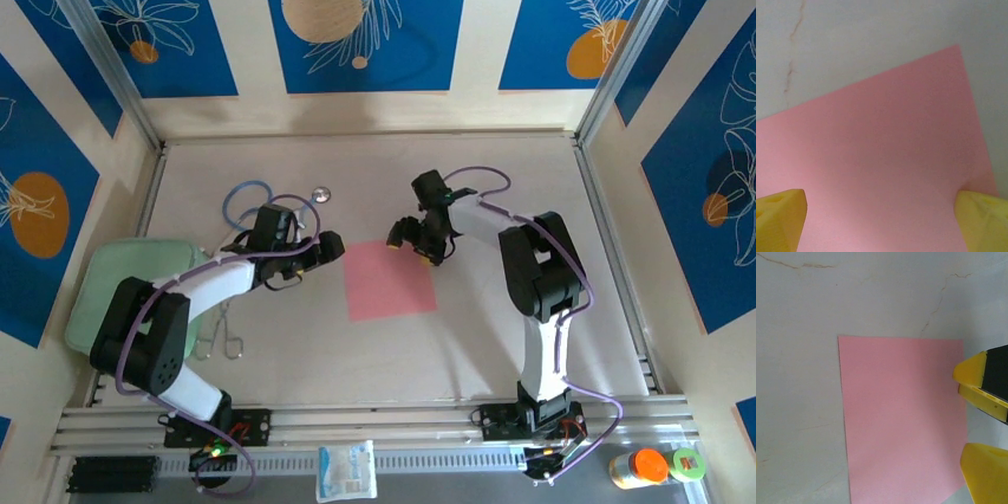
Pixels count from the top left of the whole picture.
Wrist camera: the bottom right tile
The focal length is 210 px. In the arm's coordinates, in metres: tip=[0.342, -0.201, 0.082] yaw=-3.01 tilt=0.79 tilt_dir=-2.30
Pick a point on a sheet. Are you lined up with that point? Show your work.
Sheet: pixel (903, 420)
Going straight down, the gripper lands at: (801, 430)
Gap right in the image ≈ 0.107 m
Gap up in the image ≈ -0.004 m
Image right, in the arm's axes = (cos(yaw), sin(yaw)) = (cos(-3.01), sin(-3.01)) = (-0.991, -0.131)
Image up, in the arm's axes = (-sin(yaw), cos(yaw)) = (0.131, -0.991)
Move = gap right * image right + gap up * image up = 0.107 * (-0.991, -0.131) + (-0.004) * (0.131, -0.991) = (-0.107, -0.010) m
Goal = tip + move = (0.342, -0.201) + (-0.107, -0.010) = (0.235, -0.211) m
Distance to move = sqrt((-0.107)^2 + (-0.010)^2) = 0.107 m
Lined up (within 0.02 m)? 0.107 >= 0.02, so no
